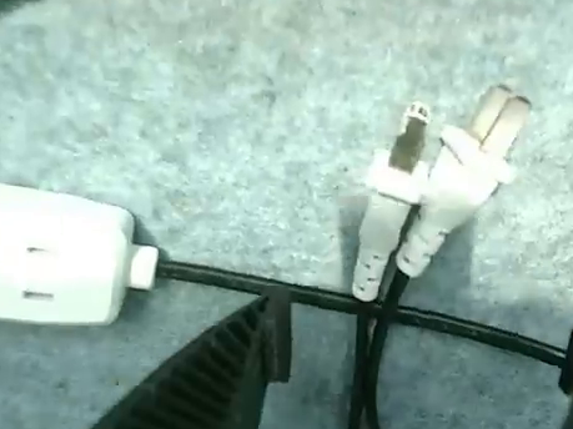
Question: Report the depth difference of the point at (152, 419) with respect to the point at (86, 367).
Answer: -3.5 inches

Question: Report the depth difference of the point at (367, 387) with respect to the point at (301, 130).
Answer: 0.9 inches

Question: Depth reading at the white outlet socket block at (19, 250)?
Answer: 5.7 inches

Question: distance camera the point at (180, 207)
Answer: 6.4 inches

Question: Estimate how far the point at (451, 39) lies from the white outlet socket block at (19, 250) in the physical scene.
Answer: 4.7 inches

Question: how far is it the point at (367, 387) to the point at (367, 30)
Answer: 4.2 inches

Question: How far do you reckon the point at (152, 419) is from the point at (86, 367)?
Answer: 3.9 inches

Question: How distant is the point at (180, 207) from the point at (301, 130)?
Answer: 1.6 inches

